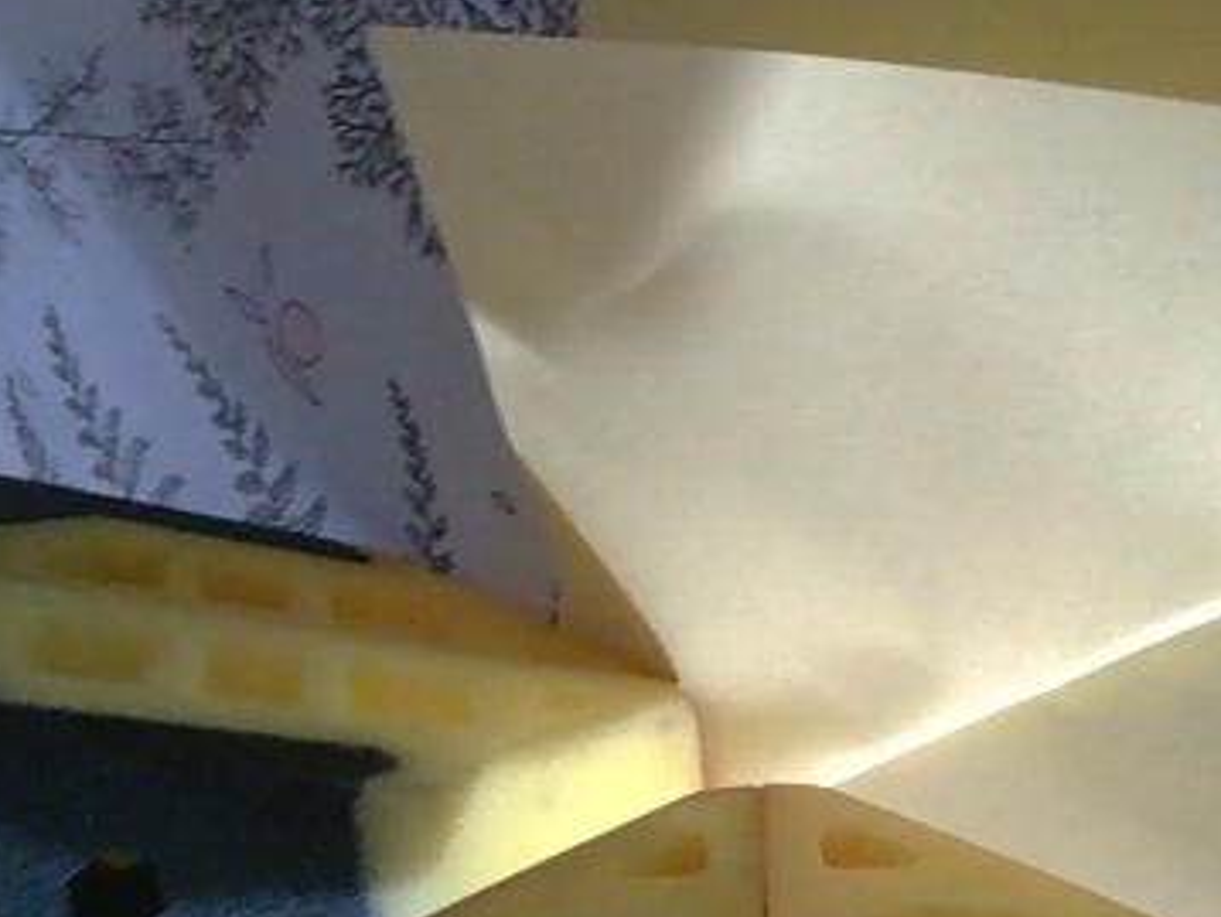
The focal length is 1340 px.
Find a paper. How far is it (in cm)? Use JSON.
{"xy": [936, 386], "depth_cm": 9.5}
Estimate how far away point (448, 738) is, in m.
0.10
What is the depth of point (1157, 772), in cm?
9.6
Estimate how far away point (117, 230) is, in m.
0.17
